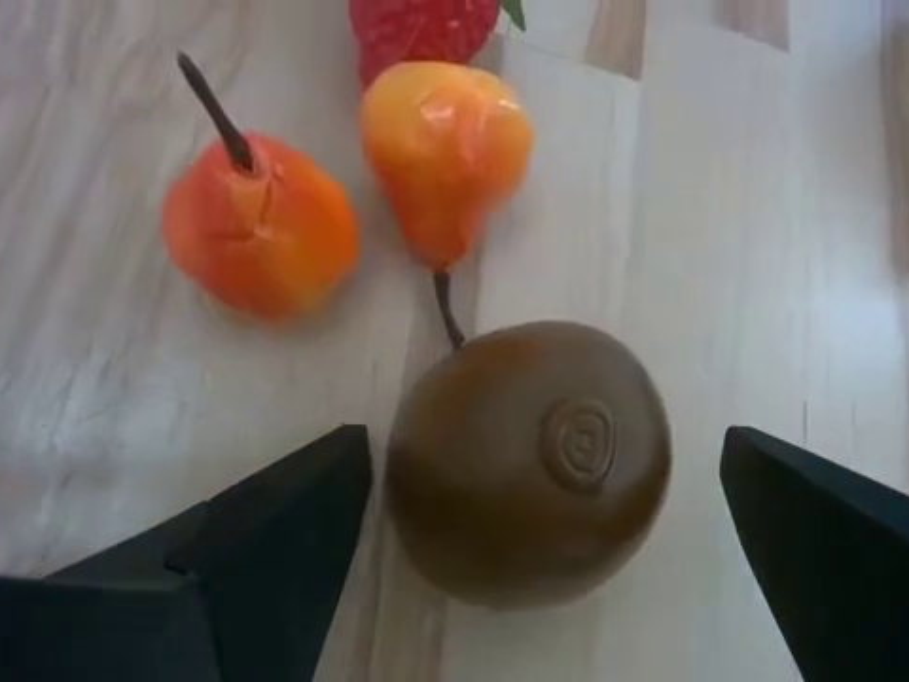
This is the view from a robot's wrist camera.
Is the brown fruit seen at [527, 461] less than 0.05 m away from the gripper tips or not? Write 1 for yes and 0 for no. 1
